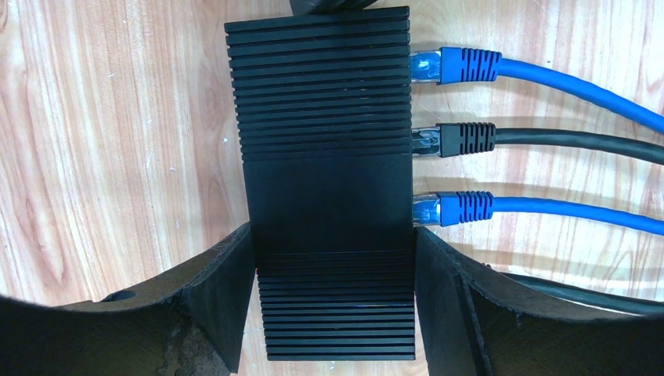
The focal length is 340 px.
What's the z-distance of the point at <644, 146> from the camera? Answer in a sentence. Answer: The depth of the point at <644, 146> is 14.0 cm.
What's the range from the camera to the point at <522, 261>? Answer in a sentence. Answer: From the viewpoint of this photo, the point at <522, 261> is 15.8 cm away.
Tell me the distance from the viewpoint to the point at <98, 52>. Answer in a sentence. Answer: The photo places the point at <98, 52> at a depth of 15.1 cm.
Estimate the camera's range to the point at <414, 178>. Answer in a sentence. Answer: The camera's distance to the point at <414, 178> comes out to 15.4 cm.
